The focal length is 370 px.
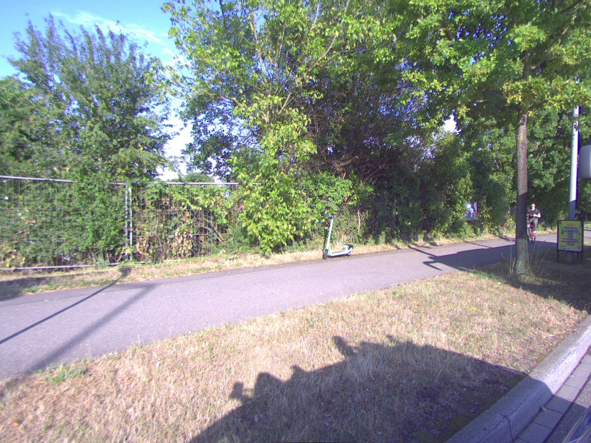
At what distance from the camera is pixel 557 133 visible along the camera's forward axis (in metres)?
15.1

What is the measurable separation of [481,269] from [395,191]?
17.4 ft

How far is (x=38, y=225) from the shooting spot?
25.6 ft

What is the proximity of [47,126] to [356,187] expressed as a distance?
8044 mm

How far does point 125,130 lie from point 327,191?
5451 mm

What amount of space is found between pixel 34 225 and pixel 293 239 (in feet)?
18.3

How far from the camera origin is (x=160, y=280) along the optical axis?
6.64 m

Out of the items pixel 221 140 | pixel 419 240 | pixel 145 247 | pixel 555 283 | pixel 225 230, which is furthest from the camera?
pixel 419 240

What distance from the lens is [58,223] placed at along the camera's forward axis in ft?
26.2

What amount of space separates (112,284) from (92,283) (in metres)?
0.34

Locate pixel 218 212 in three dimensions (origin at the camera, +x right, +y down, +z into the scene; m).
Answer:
(-1.84, -0.21, 8.97)

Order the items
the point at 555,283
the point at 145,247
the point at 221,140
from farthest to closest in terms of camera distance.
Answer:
the point at 221,140
the point at 145,247
the point at 555,283

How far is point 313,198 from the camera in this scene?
982 centimetres

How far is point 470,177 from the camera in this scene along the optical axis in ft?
54.0

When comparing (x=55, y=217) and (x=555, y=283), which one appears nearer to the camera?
(x=555, y=283)

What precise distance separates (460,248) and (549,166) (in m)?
4.32

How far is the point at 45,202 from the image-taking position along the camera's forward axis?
7849mm

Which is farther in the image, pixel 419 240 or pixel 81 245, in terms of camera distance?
pixel 419 240

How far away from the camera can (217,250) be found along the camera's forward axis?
9324 millimetres

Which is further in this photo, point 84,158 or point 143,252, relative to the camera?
point 143,252

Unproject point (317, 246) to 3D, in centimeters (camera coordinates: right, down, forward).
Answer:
(64, 68, 1038)

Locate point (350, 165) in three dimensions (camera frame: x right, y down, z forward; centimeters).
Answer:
(175, -172, 1149)

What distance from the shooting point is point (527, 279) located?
7.02 meters
